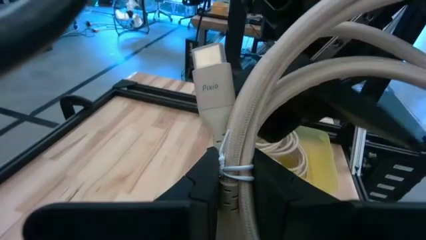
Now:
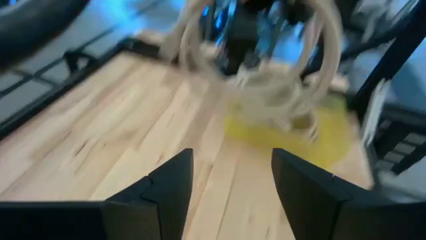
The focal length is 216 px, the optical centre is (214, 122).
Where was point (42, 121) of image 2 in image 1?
[36, 167]
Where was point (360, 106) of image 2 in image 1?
[346, 138]
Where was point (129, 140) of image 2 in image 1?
[122, 183]
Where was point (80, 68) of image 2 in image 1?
[75, 112]
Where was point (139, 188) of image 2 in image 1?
on the gripper
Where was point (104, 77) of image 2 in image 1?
[99, 120]
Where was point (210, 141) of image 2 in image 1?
hidden
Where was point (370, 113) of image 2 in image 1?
[355, 144]
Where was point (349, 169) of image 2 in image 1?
hidden
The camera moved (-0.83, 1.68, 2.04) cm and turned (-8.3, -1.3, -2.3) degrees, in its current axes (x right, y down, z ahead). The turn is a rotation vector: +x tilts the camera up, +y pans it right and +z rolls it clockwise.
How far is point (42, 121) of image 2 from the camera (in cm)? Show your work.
Same point in image 1: (36, 167)
Lens distortion: small
With the camera's turn undone = (36, 167) rotated by (8.3, 1.3, 2.3) degrees = (46, 128)
Shift in y = 128 - 121 = 7 px, too small to triangulate
Depth by eye ~ 46.0 cm
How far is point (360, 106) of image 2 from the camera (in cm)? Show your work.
Same point in image 1: (346, 138)
Lens distortion: small
With the camera's turn undone = (346, 138) rotated by (8.3, 1.3, 2.3) degrees = (352, 112)
Shift in x = 352 - 360 = -8 px, too small to triangulate
Depth by eye ~ 58.0 cm
